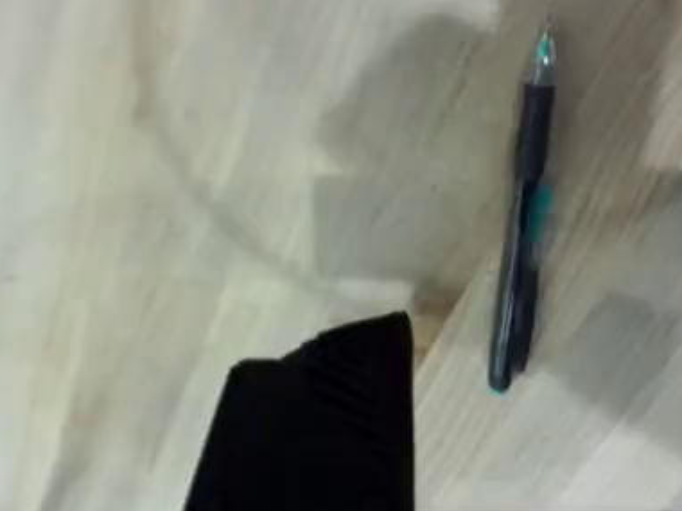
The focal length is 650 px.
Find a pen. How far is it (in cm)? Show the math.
Location: (515, 303)
Edge pixels: (506, 387), (550, 26)
Apparent size = √((550 − 506)² + (387 − 26)²) = 364 px
True size ≈ 14.4 cm
Distance = focal length × true size ÷ apparent size = 650 × 14.4 ÷ 364 = 25.7 cm
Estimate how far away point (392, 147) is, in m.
0.250
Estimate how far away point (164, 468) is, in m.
0.326
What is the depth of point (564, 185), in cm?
25.0
